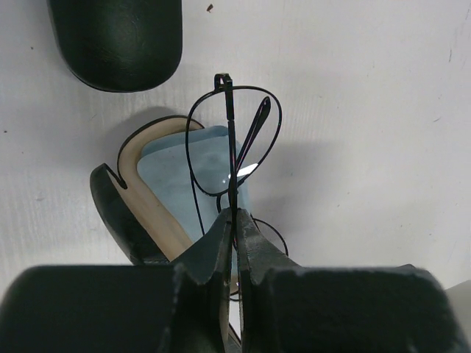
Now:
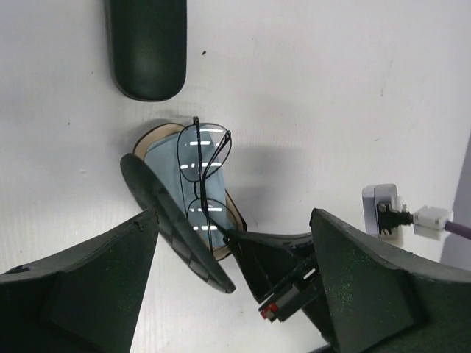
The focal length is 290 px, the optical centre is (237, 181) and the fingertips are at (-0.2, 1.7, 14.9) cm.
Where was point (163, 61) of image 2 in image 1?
[144, 24]
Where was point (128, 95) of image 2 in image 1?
[90, 85]
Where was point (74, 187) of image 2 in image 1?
[30, 220]
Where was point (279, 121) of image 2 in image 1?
[316, 105]
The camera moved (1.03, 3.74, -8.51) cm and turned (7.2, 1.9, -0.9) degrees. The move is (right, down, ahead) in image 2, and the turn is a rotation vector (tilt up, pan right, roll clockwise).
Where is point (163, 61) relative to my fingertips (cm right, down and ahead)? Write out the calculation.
Same point in image 1: (144, 24)
Lens distortion: small
Corrected for the turn = (144, 24) rotated by (-7.2, -1.9, 0.9) degrees = (141, 66)
Shift in x = 141 - 163 = -22 px
Pixels from centre = 141 - 237 = -96 px
Depth = (focal length * move right - pixels from centre * move ahead) / shift = (290 * 1.03 - (-96) * (-8.51)) / (-22) = (298.7 - 816.96) / (-22) = -518.26 / (-22) = 23.6 cm
Right of the camera = (x - centre x) * depth / focal length = (163 - 237) * 23.6 / 290 = -6.0 cm
Down from the camera = (y - centre y) * depth / focal length = (61 - 181) * 23.6 / 290 = -9.8 cm
Offset = (right, down, depth) - fingertips = (-6.0, -9.8, 23.6) - (-0.2, 1.7, 14.9) = (-5.8, -11.5, 8.7) cm
Between the fingers? no
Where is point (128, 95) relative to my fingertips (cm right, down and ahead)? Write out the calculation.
Same point in image 1: (90, 85)
Lens distortion: small
Corrected for the turn = (90, 85) rotated by (-7.2, -1.9, 0.9) degrees = (84, 120)
Shift in x = 84 - 128 = -44 px
Pixels from centre = 84 - 237 = -153 px
Depth = (focal length * move right - pixels from centre * move ahead) / shift = (290 * 1.03 - (-153) * (-8.51)) / (-44) = (298.7 - 1302.03) / (-44) = -1003.33 / (-44) = 22.8 cm
Right of the camera = (x - centre x) * depth / focal length = (128 - 237) * 22.8 / 290 = -8.6 cm
Down from the camera = (y - centre y) * depth / focal length = (95 - 181) * 22.8 / 290 = -6.8 cm
Offset = (right, down, depth) - fingertips = (-8.6, -6.8, 22.8) - (-0.2, 1.7, 14.9) = (-8.4, -8.5, 7.9) cm
Between the fingers? no
